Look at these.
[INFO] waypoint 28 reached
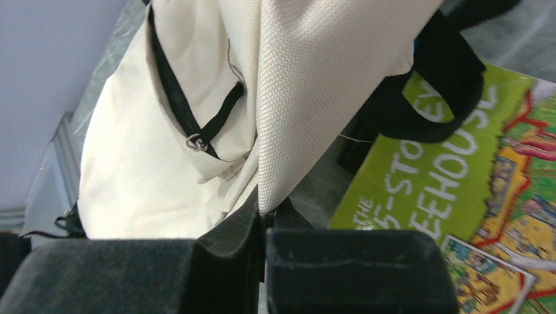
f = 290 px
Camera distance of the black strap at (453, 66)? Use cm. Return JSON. {"estimate_cm": 15.3}
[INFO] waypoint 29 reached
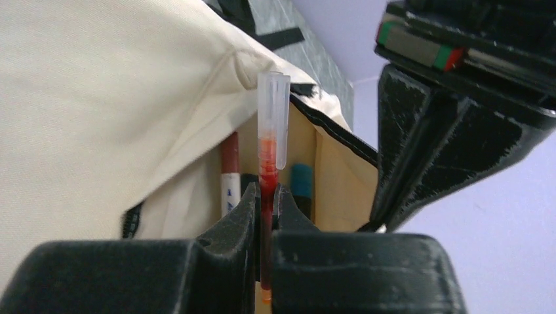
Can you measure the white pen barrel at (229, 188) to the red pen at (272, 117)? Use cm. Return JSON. {"estimate_cm": 8.3}
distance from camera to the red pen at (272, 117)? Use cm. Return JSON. {"estimate_cm": 12.6}
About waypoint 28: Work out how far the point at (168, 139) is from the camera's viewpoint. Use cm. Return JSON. {"estimate_cm": 27.9}
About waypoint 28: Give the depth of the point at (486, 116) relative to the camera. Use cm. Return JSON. {"estimate_cm": 14.5}
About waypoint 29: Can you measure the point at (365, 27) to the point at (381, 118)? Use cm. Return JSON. {"estimate_cm": 49.5}
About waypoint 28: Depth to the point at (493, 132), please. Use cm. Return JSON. {"estimate_cm": 14.3}
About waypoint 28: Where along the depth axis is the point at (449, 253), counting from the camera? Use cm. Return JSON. {"estimate_cm": 15.2}
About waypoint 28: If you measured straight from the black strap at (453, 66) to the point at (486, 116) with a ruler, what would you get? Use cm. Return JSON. {"estimate_cm": 3.3}
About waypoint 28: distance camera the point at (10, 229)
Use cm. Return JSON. {"estimate_cm": 63.0}
